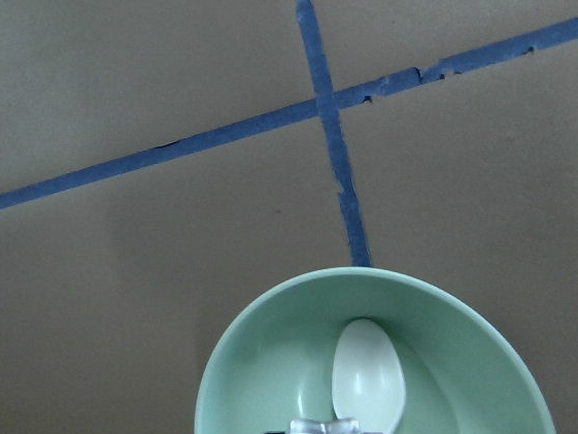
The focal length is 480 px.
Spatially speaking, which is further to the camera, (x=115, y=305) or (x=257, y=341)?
(x=115, y=305)

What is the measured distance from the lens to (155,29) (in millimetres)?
279

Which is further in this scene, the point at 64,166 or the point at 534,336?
the point at 64,166

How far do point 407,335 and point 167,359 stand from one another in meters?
0.134

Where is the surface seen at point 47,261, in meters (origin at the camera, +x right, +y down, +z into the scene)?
(-0.150, 0.027, 0.294)

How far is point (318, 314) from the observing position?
21.6 centimetres

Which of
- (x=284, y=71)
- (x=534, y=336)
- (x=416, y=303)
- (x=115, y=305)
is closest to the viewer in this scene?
(x=416, y=303)

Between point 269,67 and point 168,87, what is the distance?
0.205 ft

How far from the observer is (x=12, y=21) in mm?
312

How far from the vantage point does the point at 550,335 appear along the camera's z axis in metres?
0.211

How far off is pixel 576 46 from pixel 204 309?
222mm

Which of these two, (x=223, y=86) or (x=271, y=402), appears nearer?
(x=271, y=402)

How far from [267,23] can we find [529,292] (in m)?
0.188

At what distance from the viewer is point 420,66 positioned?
232mm

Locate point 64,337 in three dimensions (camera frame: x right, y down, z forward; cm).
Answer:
(-13.6, 7.3, 28.8)

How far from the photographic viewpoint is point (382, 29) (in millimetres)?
239

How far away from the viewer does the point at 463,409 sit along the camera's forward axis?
0.693 feet

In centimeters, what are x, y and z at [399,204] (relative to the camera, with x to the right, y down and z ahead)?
(5.4, -0.6, 23.3)

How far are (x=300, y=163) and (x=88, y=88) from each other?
5.76 inches

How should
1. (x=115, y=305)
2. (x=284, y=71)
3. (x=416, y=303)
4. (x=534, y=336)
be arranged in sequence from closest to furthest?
(x=416, y=303)
(x=534, y=336)
(x=284, y=71)
(x=115, y=305)

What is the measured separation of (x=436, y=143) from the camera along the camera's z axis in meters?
0.229

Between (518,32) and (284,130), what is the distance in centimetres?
12.0

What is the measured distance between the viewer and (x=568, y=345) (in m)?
0.209
